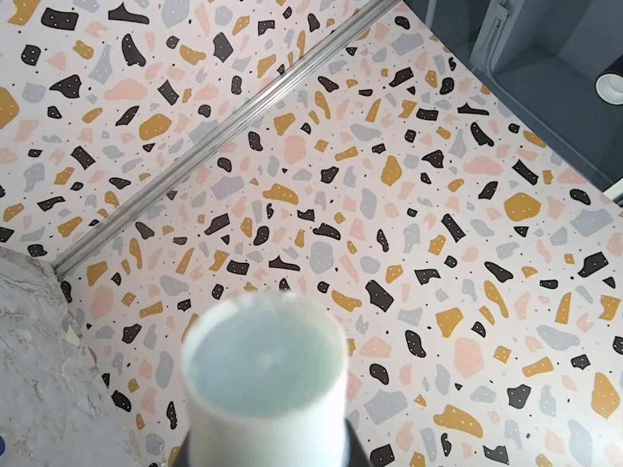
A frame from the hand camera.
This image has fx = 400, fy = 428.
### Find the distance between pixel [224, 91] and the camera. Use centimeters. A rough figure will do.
79

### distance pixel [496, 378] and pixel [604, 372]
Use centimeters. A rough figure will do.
17

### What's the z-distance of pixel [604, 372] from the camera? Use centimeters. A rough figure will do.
72

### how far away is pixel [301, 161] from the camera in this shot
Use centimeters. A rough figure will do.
85

